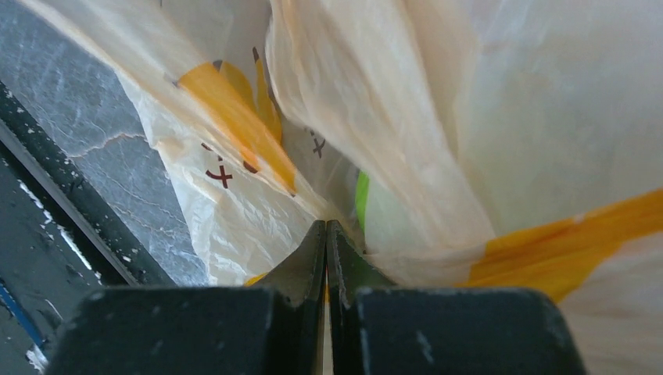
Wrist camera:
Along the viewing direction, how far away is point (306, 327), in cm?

About 4.7 cm from the camera.

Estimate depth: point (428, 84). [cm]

Depth: 15.5 cm.

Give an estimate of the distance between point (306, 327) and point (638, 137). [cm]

Looks like 16.6 cm.

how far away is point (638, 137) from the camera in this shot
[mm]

That's 140 mm.

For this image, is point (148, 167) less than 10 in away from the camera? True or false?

true

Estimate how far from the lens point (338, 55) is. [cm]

About 15.8 cm.

